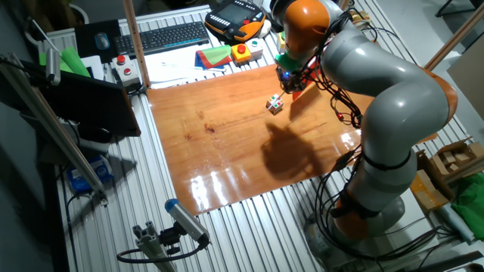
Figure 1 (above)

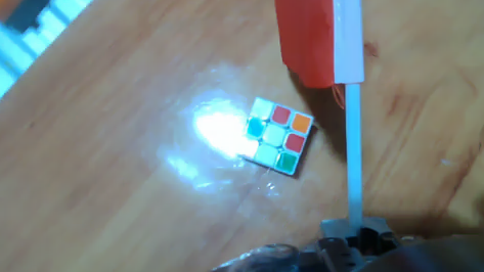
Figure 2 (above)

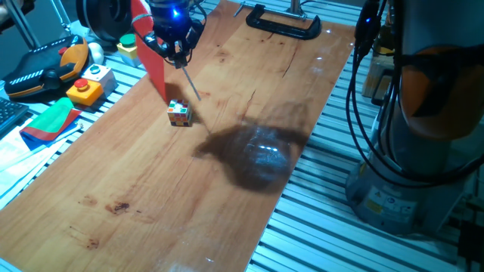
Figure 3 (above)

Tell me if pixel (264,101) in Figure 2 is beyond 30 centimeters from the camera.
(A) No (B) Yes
B

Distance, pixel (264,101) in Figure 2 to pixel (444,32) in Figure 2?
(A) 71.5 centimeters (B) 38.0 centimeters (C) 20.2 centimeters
C

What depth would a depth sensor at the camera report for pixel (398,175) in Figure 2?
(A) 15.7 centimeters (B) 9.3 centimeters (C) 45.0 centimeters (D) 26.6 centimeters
C

